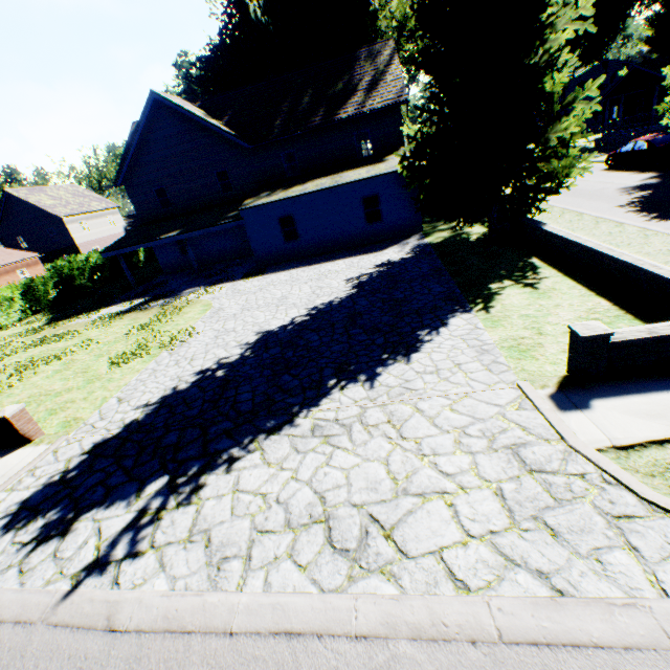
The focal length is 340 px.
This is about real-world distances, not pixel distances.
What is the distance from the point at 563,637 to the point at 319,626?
2249 mm

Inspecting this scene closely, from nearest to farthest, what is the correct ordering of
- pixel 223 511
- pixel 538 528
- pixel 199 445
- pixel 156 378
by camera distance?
1. pixel 538 528
2. pixel 223 511
3. pixel 199 445
4. pixel 156 378

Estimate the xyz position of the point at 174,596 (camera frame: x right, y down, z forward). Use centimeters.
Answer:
(-193, 314, 403)

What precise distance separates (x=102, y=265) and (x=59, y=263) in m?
16.5

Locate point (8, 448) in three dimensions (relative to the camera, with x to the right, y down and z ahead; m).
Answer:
(-7.71, 2.68, 7.92)

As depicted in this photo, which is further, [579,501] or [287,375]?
[287,375]

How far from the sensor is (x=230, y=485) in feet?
17.6

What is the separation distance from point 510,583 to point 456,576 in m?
0.51

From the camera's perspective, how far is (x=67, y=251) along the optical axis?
4400 cm

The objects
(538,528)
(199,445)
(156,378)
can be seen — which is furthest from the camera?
(156,378)

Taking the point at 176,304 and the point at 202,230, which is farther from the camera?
the point at 202,230

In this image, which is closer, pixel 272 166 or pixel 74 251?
pixel 272 166

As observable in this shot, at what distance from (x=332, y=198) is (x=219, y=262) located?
38.1ft

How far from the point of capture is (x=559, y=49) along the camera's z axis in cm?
1063

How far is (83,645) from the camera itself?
380 centimetres

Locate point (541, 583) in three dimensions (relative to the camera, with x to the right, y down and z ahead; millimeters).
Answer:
(2049, 2464, 3320)

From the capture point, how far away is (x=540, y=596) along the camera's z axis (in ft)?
10.6

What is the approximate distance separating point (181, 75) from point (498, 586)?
152ft

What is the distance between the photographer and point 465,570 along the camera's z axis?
3.58m

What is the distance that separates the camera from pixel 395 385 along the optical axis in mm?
6816

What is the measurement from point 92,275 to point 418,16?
99.3ft

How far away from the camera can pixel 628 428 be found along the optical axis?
4582mm

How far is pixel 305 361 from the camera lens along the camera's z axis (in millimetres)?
8594
